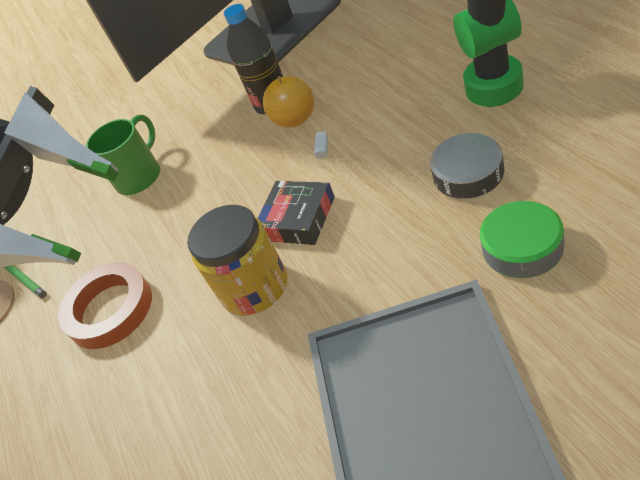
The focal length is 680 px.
How far does the camera sit from the mug at (x=128, y=155), in inches? Answer in a sentence. Answer: The depth is 37.5 inches.
Is the point at (x=10, y=391) less than 20 inches out from the lens? Reply YES or NO. Answer: NO.
For this photo, is the jar at (x=237, y=259) or the plug at (x=321, y=145) closer to the camera? Tell me briefly. Answer: The jar, it seems.
Measure the straight-line distance from the can at (x=522, y=239) to the point at (x=34, y=365). Measure in inches. Answer in a sentence. Answer: I get 23.3 inches.
I need to know if the can at (x=522, y=239) is closer than 50 inches to the camera. Reply YES or NO. Answer: YES.
Camera distance of the point at (x=104, y=183), in inches? Tell me briefly. Answer: 40.8 inches, roughly.
Estimate the distance between the camera and the point at (x=467, y=12). Measure in inches. Tell me briefly. Answer: 32.6 inches, roughly.
Along the viewing direction, how far away is the point at (x=34, y=365), in inches? Tell me briefly. Answer: Somewhere near 32.8 inches.
